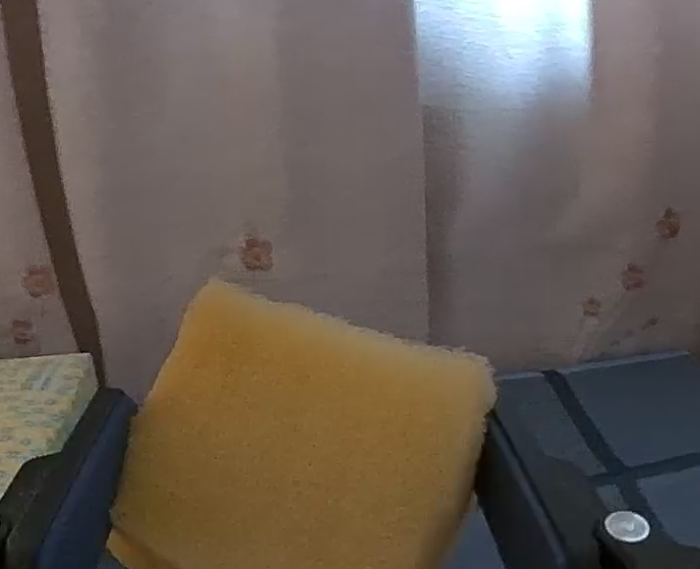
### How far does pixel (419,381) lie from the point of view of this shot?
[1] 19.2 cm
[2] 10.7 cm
2

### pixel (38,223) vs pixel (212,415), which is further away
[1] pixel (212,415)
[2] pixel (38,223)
2

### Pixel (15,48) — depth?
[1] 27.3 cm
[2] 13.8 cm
1

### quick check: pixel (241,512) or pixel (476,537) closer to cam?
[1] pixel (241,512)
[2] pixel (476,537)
1

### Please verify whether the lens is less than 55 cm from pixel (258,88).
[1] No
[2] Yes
2

